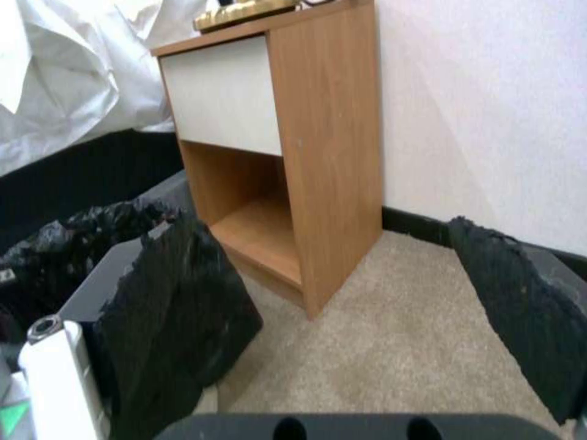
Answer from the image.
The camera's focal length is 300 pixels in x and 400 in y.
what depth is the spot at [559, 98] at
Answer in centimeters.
~48.7 cm.
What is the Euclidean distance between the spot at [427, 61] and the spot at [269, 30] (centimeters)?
~34.9 cm.
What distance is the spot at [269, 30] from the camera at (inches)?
~17.5 in.
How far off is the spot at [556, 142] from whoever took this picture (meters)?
~0.511 m.
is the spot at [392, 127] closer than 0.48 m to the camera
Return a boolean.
False
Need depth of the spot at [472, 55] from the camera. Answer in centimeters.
~54.6 cm.
